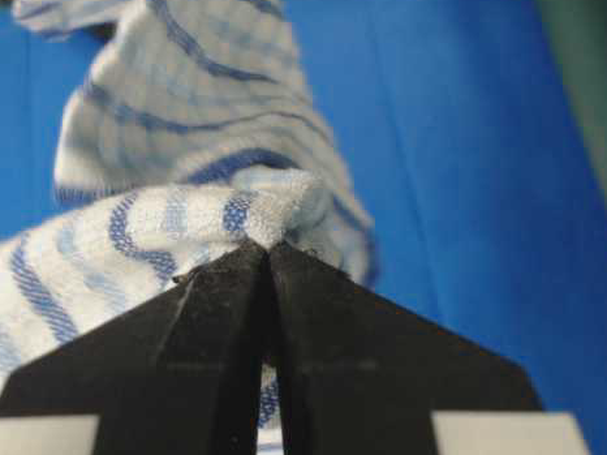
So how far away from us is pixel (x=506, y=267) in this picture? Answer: 23 inches.
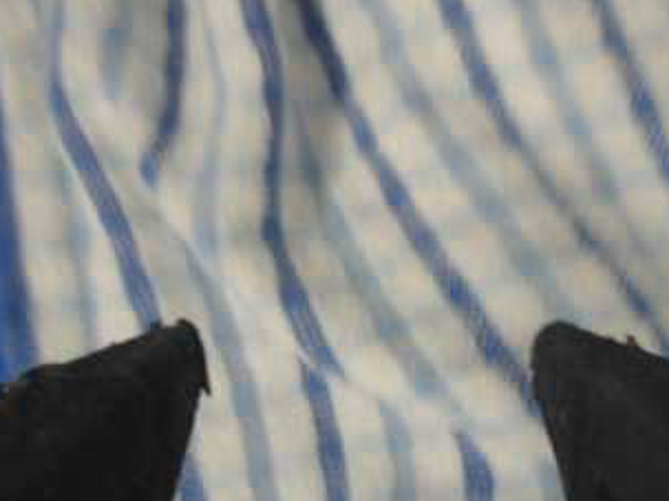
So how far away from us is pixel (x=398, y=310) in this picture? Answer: 10 inches.
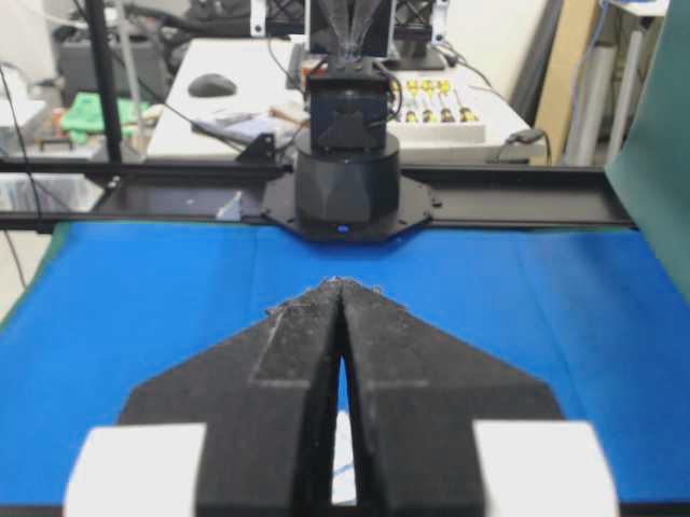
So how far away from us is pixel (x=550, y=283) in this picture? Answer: 26 inches.
